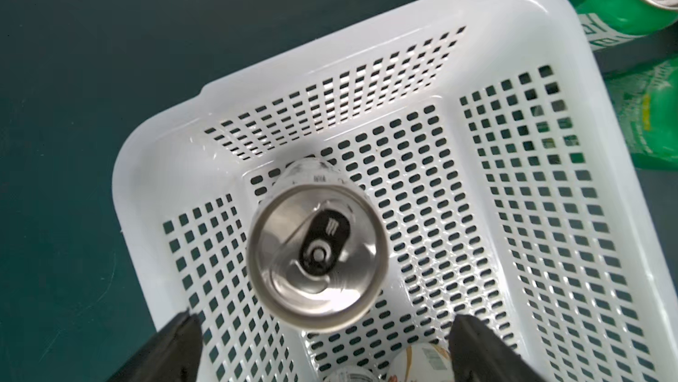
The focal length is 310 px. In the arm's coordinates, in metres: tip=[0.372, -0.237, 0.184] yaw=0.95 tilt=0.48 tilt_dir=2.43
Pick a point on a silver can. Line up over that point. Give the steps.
Silver can: pixel (317, 253)
Spot straight below the gripper: (324, 301)
Error right in the picture ≈ -0.003 m
Error up in the picture ≈ 0.018 m
Picture right, in the arm's axes = (cos(yaw), sin(yaw)) = (cos(0.95), sin(0.95)) = (0.582, 0.813)
Picture up, in the arm's axes = (-sin(yaw), cos(yaw)) = (-0.813, 0.582)
Move = error right · picture right + error up · picture up = -0.003 · (0.582, 0.813) + 0.018 · (-0.813, 0.582) = (-0.016, 0.008) m
Target = tip + move = (0.372, -0.237) + (-0.016, 0.008) = (0.356, -0.229) m
Distance to move = √((-0.016)² + 0.008²) = 0.018 m
Lined up before moving (within 0.02 m)? 0.018 < 0.02, so yes
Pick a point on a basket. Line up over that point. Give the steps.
Basket: pixel (451, 101)
Spot straight below the gripper: (324, 301)
Error right in the picture ≈ 0.110 m
Error up in the picture ≈ 0.097 m
Picture right, in the arm's axes = (cos(yaw), sin(yaw)) = (cos(0.95), sin(0.95)) = (0.582, 0.813)
Picture up, in the arm's axes = (-sin(yaw), cos(yaw)) = (-0.813, 0.582)
Move = error right · picture right + error up · picture up = 0.110 · (0.582, 0.813) + 0.097 · (-0.813, 0.582) = (-0.015, 0.146) m
Target = tip + move = (0.372, -0.237) + (-0.015, 0.146) = (0.357, -0.091) m
Distance to move = √((-0.015)² + 0.146²) = 0.147 m
Lined up before moving (within 0.02 m)? 0.147 ≥ 0.02, so no
